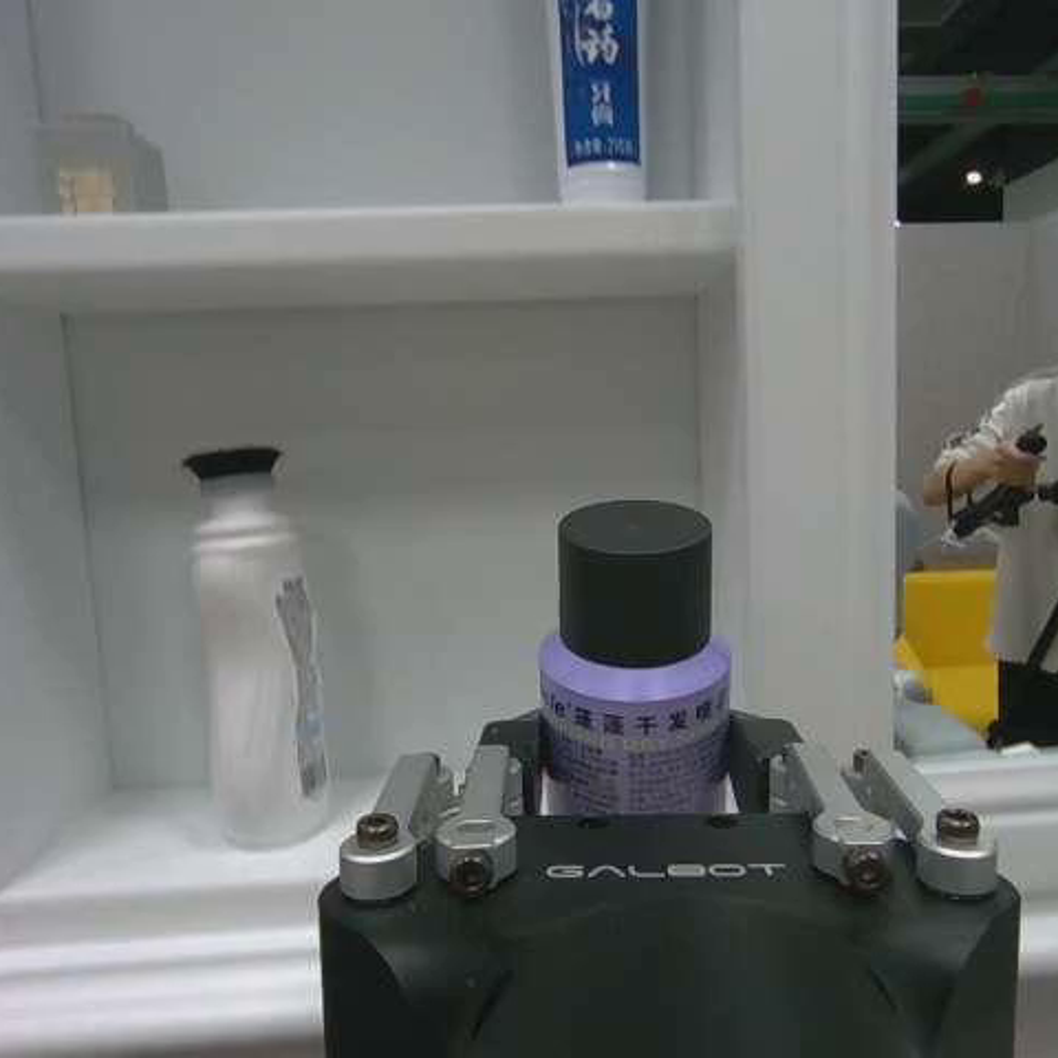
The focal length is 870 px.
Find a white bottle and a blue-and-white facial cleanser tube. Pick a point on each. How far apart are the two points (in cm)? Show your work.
White bottle: at (256, 649), depth ≈ 31.5 cm
Blue-and-white facial cleanser tube: at (600, 87), depth ≈ 31.7 cm
Difference in the image plane ≈ 24.1 cm
Depth difference = 31.7 − 31.5 = 0.2 cm
Straight-line distance = √(difference in the image plane² + depth difference²) = √(24.1² + 0.2²) = 24.1 cm
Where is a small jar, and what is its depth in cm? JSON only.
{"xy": [95, 166], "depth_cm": 30.1}
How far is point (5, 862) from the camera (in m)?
0.302
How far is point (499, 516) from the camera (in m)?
0.385
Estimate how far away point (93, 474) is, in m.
0.366
